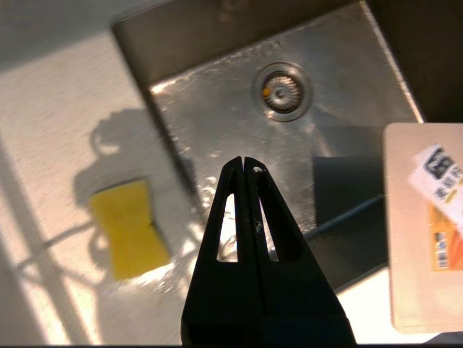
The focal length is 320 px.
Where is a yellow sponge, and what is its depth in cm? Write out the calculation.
Location: (129, 227)
Endpoints: (116, 184), (143, 273)
Span in the image = sqrt((143 - 116)^2 + (273 - 184)^2) = 93 px
Actual span: about 9.5 cm
Depth = focal length * actual span / span in the image = 320 * 9.5 / 93 = 32.7 cm
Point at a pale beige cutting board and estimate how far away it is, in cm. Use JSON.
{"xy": [454, 290], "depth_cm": 36.7}
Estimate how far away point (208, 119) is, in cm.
58.2
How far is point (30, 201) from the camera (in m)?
0.32
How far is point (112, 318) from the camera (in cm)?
32.4
